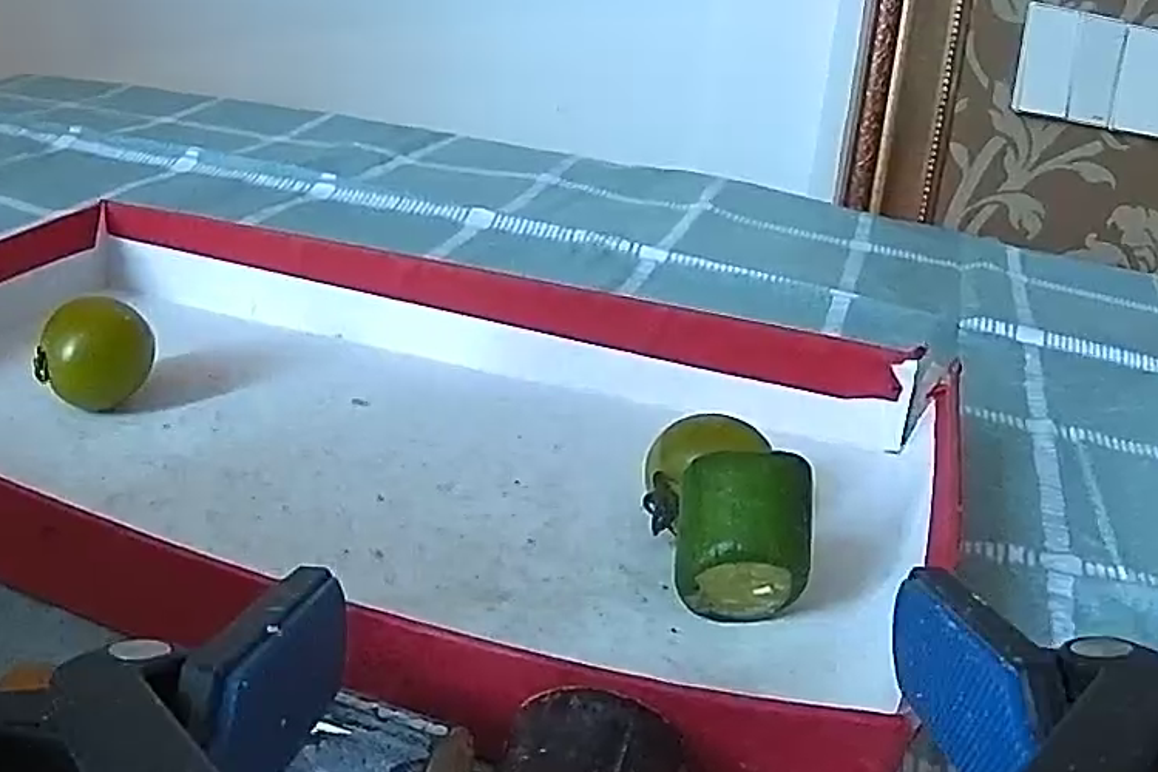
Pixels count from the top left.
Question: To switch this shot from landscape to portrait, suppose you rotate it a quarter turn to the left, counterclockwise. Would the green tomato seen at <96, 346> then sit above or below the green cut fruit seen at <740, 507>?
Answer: below

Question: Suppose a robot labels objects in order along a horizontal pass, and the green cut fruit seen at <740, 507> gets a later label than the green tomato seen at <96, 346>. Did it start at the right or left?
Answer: left

